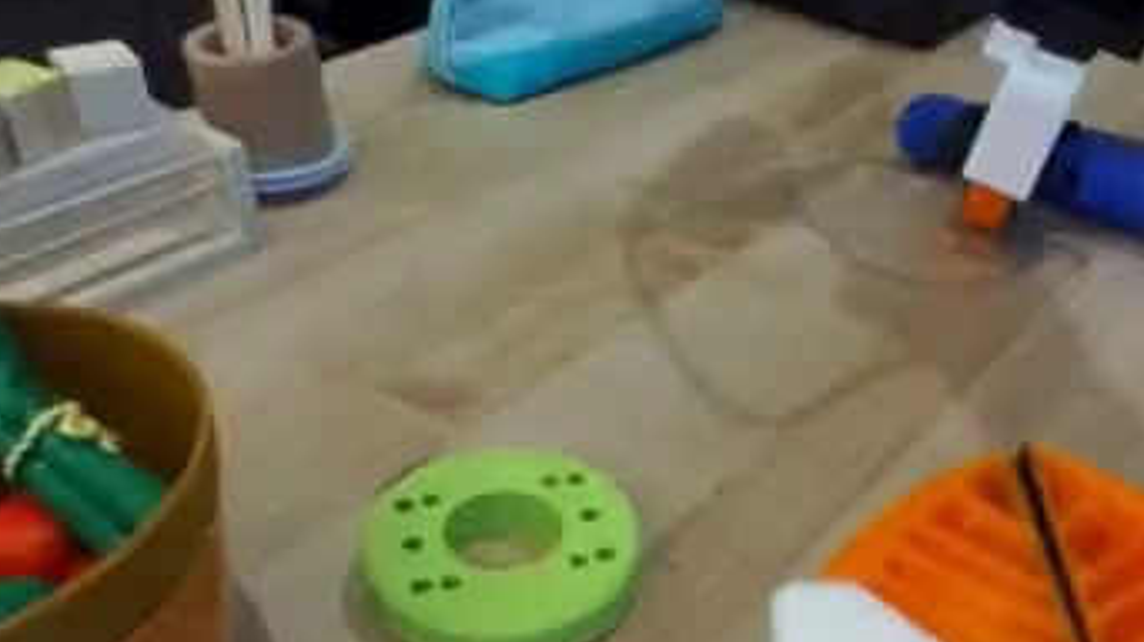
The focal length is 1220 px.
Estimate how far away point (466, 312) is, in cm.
52.5
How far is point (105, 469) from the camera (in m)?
0.30
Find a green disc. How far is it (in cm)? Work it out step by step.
Location: (503, 529)
Endpoints: (359, 558), (637, 558)
Apparent size = 637 - 359 = 278 px
Physical size ≈ 8.5 cm
Distance = focal length * physical size / apparent size = 1220 * 8.5 / 278 = 37.3 cm
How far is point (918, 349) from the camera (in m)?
0.53
